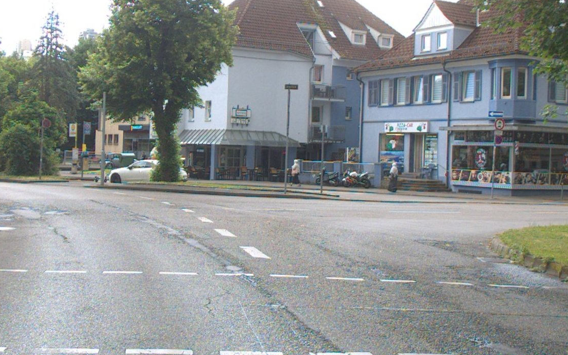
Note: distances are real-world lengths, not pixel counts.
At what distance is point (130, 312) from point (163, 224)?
9.71 metres

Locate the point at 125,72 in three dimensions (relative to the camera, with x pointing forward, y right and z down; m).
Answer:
(37.55, -7.35, -4.63)

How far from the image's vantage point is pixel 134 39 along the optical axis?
39432 millimetres

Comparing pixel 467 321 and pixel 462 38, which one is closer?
pixel 467 321

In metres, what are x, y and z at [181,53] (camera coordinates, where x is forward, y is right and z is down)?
(39.31, -4.93, -5.71)

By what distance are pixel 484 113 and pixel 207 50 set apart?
16.7m

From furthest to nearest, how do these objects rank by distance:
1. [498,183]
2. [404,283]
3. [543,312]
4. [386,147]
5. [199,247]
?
[386,147], [498,183], [199,247], [404,283], [543,312]

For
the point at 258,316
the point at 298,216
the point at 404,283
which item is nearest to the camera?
the point at 258,316

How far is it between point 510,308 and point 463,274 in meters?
2.58

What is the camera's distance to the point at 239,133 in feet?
186

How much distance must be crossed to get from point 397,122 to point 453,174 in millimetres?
5686

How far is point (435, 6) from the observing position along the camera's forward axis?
5000cm

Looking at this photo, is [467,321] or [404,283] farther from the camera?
[404,283]

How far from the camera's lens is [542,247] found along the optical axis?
576 inches

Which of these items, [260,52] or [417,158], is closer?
[417,158]

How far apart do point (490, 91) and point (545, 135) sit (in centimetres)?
370

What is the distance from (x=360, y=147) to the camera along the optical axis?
54.5 m

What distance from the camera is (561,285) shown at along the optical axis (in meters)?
11.0

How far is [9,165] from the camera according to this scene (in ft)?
139

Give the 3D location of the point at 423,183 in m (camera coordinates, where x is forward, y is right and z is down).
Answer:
(48.18, 7.99, 0.31)

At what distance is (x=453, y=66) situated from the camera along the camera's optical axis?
158ft

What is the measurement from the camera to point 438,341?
7.12 metres

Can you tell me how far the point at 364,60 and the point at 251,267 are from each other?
51.3m
